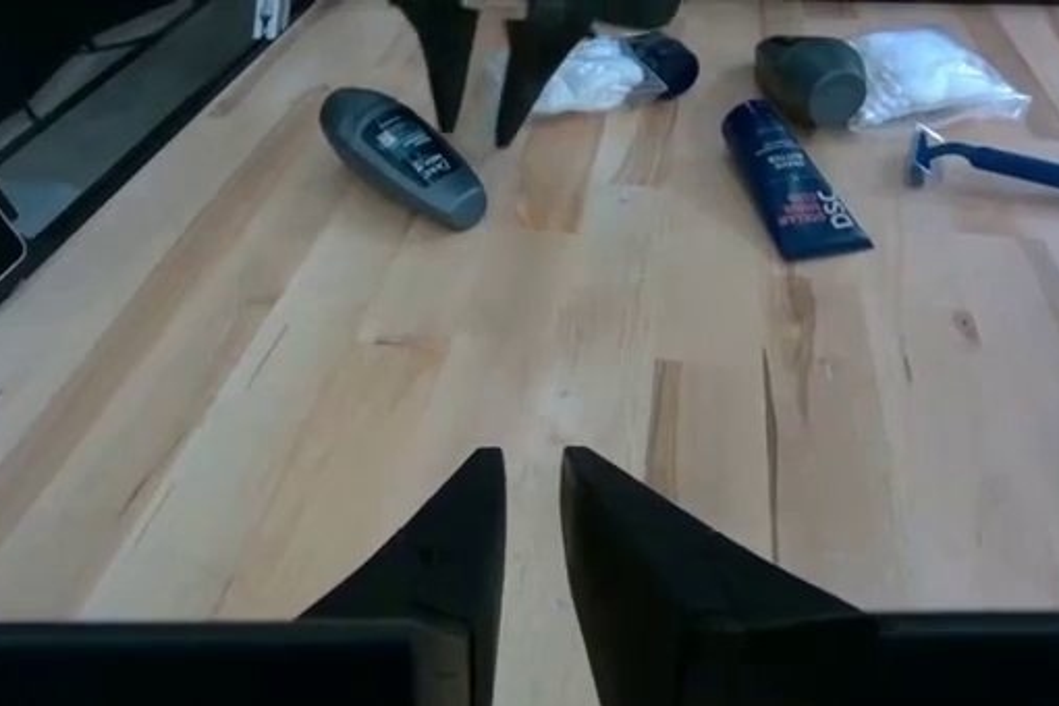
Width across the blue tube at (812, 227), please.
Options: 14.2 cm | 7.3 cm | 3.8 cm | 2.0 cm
3.8 cm
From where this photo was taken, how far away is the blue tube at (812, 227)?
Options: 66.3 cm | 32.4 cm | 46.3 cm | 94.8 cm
32.4 cm
